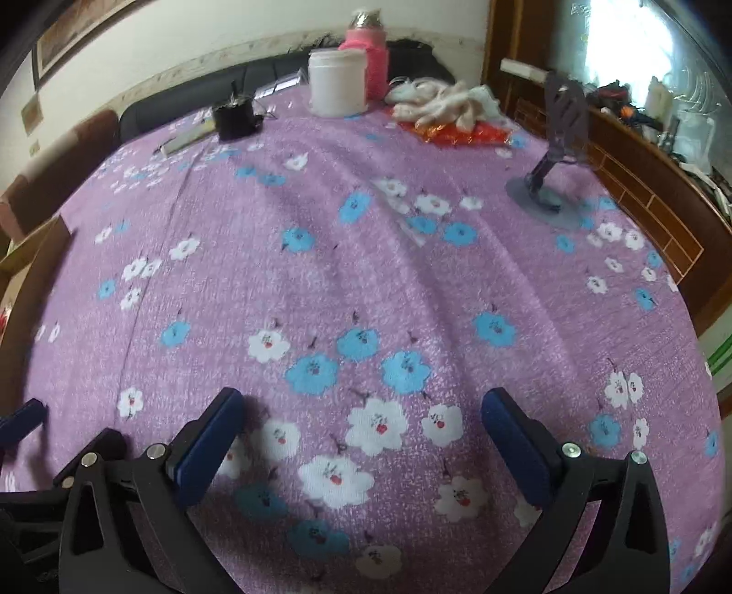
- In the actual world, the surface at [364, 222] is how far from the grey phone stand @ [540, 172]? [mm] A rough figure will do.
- 173 millimeters
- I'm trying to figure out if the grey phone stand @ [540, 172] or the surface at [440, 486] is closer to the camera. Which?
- The nearer one is the surface at [440, 486].
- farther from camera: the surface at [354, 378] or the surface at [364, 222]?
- The surface at [364, 222] lies farther out.
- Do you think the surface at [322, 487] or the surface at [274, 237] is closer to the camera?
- That would be the surface at [322, 487].
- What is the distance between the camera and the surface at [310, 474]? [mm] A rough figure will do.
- 95 millimeters from the camera.
